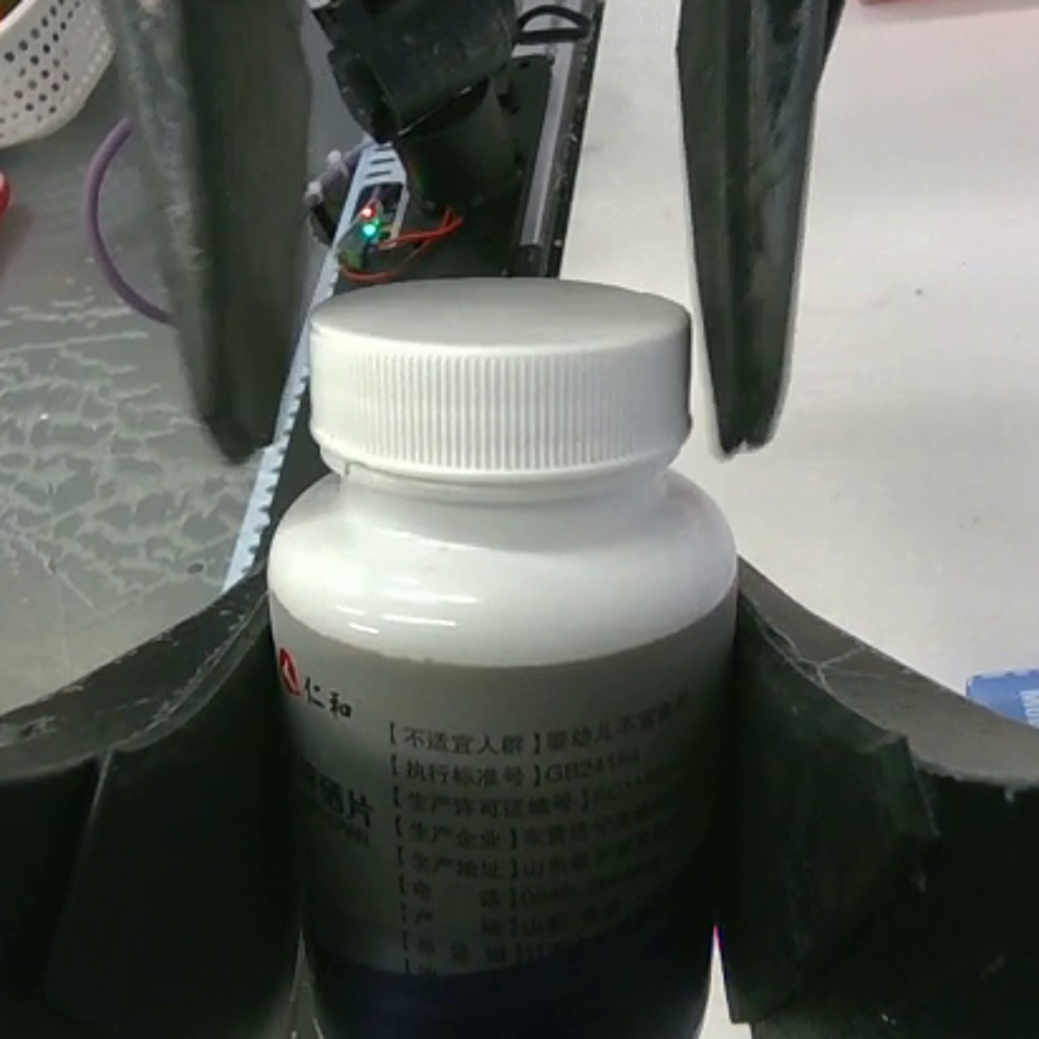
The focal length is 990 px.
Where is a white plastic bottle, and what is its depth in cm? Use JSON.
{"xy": [503, 591], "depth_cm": 8.6}
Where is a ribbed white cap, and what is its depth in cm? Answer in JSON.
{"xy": [462, 382], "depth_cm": 8.4}
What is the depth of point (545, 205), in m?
0.541
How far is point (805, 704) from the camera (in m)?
0.085
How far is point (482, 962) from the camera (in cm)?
9.3
